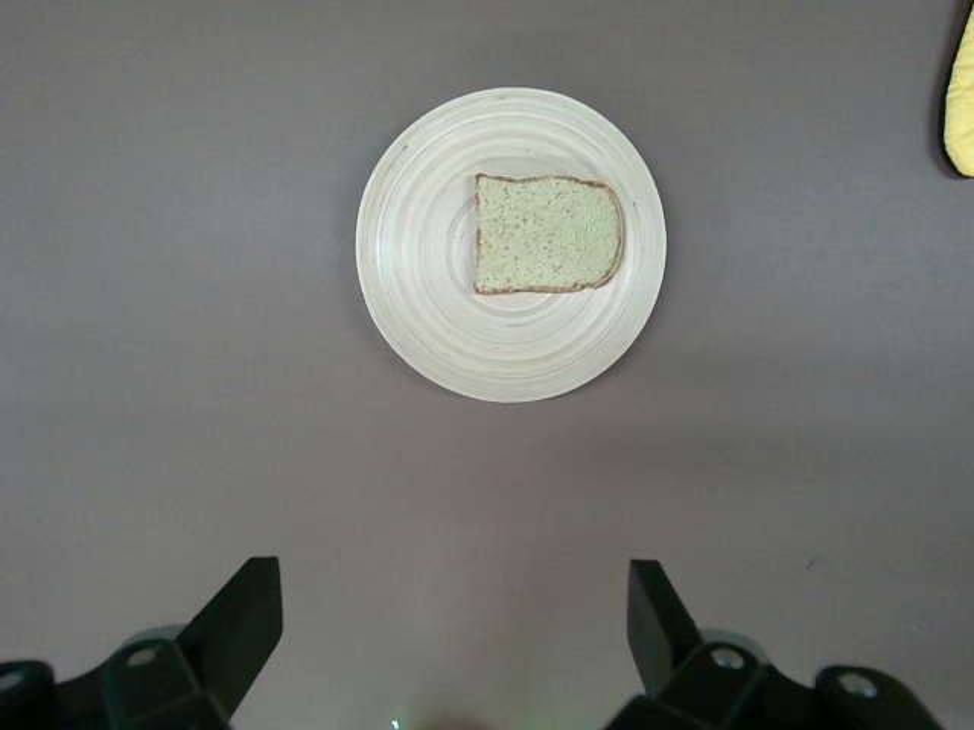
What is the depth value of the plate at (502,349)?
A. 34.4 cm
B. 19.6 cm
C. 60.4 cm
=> C
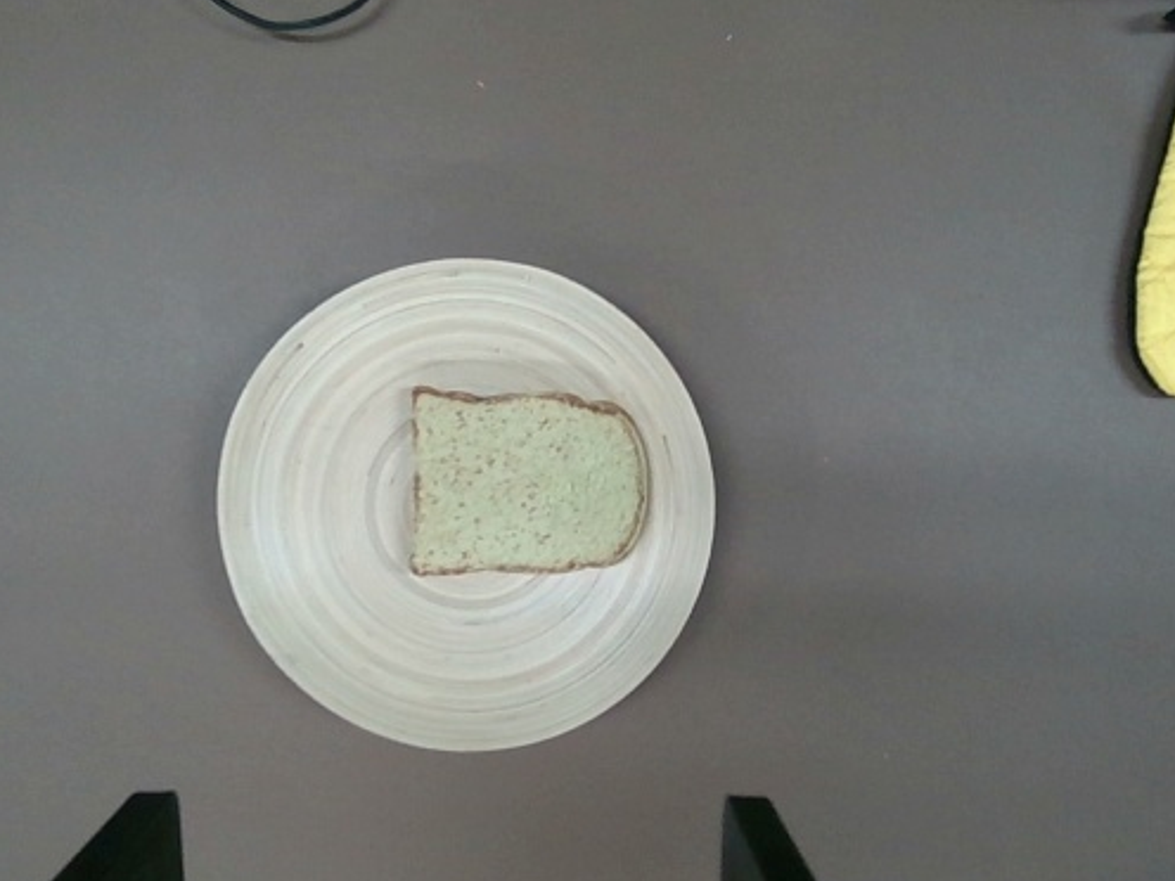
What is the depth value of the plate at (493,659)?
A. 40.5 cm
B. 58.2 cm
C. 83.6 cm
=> B
